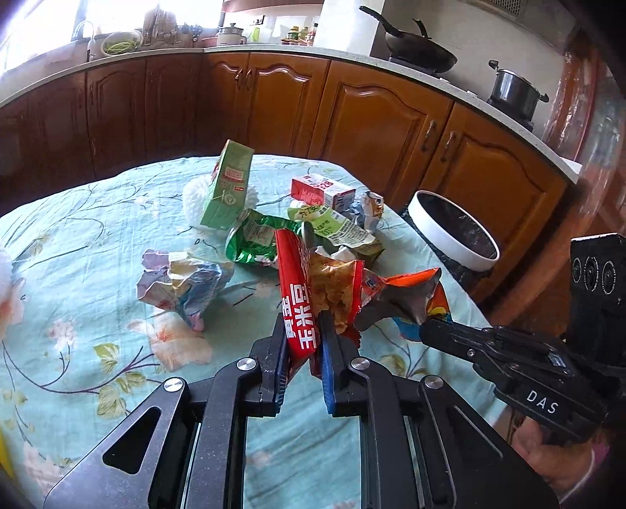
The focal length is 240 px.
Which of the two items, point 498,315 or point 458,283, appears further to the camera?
point 498,315

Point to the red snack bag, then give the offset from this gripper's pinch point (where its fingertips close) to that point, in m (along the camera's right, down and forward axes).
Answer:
[297,298], offset (-0.001, -0.018, -0.032)

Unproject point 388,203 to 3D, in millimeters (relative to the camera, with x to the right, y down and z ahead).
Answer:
(312, -193, 811)

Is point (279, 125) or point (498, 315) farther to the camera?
point (279, 125)

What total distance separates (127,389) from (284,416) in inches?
4.66

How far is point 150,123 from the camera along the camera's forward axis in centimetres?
103.5

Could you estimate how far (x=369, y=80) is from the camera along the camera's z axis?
2.029 feet

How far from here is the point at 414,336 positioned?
0.147m

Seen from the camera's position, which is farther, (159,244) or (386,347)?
(159,244)

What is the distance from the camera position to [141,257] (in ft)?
0.702

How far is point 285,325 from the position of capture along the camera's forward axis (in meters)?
0.096

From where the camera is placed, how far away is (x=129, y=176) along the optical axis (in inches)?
12.53

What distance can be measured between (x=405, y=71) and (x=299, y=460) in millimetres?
864

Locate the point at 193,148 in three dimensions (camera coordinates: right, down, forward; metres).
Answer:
(-0.719, -0.726, 1.391)

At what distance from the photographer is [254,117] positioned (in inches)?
39.07

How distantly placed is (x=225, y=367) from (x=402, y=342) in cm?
18.3

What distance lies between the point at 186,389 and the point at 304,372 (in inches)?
4.81

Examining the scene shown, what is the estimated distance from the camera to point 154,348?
0.509 ft
